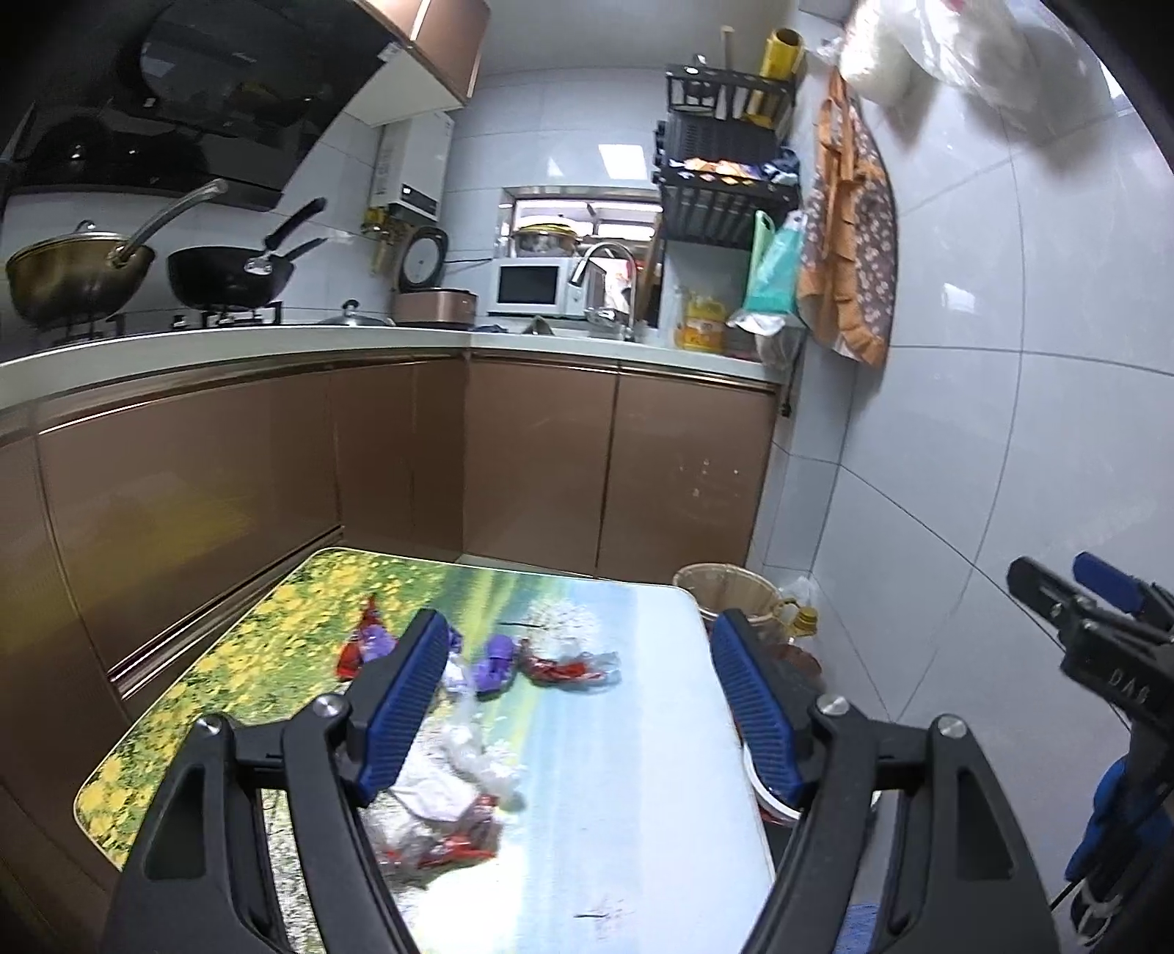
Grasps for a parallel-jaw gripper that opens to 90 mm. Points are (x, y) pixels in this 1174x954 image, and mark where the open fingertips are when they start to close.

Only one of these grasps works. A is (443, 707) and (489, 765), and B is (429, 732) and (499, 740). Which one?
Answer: B

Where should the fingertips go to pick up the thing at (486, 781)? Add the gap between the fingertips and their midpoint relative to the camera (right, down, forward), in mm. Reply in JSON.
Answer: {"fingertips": [[419, 748], [519, 761]], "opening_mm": 86, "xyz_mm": [-94, 218, 323]}

